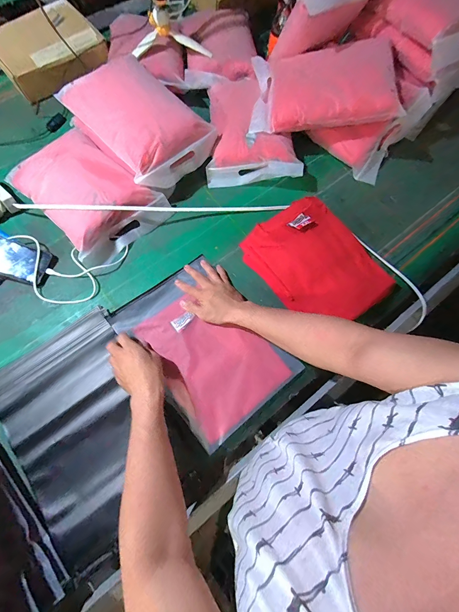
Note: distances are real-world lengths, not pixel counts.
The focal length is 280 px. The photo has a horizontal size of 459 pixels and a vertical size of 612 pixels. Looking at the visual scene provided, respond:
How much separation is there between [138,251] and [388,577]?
65.1cm

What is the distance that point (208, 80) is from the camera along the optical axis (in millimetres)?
763

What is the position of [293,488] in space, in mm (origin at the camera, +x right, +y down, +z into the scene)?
(73, 208, 320)

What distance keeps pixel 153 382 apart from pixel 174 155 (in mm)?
495

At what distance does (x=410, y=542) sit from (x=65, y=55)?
3.556 feet

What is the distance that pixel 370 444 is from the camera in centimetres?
29.7

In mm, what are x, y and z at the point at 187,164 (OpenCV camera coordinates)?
(-98, -330, 659)

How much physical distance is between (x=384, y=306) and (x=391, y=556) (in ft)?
1.77

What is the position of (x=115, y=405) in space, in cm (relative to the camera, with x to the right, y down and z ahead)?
(-22.5, 19.7, 55.8)

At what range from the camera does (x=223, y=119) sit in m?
0.70

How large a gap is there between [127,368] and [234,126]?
0.60 m

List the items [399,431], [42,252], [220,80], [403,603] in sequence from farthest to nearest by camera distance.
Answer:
[220,80]
[42,252]
[399,431]
[403,603]

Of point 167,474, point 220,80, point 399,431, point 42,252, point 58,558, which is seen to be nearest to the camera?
point 399,431

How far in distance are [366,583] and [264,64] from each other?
974 millimetres

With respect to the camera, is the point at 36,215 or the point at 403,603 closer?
the point at 403,603

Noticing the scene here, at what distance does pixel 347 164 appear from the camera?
29.72 inches

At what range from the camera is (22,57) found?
2.317ft

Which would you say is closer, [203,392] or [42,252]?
[203,392]

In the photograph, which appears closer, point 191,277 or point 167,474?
point 167,474

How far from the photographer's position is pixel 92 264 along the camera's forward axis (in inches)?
25.15

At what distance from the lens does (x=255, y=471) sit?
433 mm

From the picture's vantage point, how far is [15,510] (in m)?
0.47

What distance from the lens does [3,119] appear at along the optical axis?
0.74m
